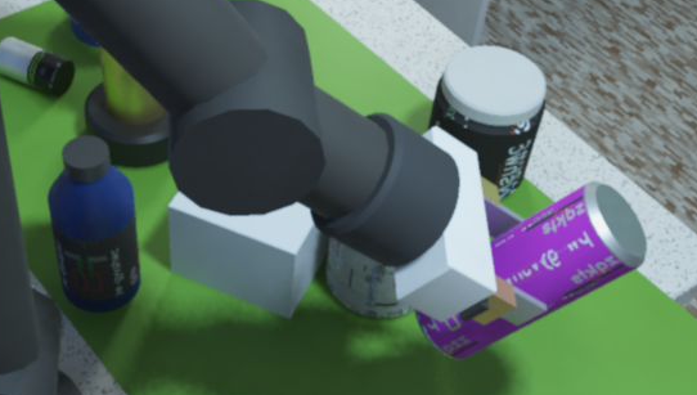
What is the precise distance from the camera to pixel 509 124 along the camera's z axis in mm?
815

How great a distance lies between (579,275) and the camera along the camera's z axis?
1.893 ft

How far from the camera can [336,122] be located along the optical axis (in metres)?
0.505

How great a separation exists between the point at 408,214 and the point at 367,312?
0.269 meters

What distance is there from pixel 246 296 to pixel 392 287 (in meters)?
0.110

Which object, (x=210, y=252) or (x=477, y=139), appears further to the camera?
(x=477, y=139)

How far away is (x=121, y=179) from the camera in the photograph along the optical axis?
2.345 feet

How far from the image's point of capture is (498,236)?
2.035 ft

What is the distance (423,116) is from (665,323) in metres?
0.274

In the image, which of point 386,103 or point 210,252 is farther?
point 386,103

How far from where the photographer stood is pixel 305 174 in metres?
0.487

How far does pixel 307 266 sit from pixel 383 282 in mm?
61

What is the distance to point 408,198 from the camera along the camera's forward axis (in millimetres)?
521

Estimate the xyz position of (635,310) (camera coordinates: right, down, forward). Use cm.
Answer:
(21.9, 8.6, 81.9)

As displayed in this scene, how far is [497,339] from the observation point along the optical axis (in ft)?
2.051

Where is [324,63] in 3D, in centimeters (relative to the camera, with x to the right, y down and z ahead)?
(-2.2, -12.3, 97.9)
